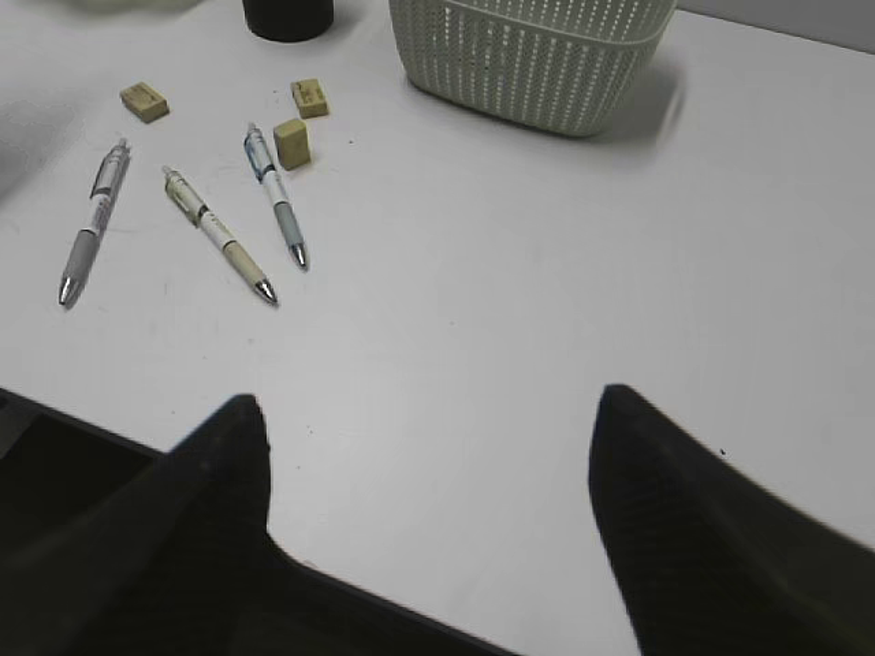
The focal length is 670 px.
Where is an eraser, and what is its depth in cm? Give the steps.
Location: (144, 100)
Opposite edges: (130, 87), (161, 117)
Apparent size = sqrt((161 - 130)**2 + (117 - 87)**2) = 43 px
Actual size ~ 3.5 cm
Distance from the camera = focal length * actual size / apparent size = 670 * 3.5 / 43 = 54.5 cm
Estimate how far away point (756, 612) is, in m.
0.067
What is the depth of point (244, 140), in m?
0.505
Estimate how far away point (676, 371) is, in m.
0.393
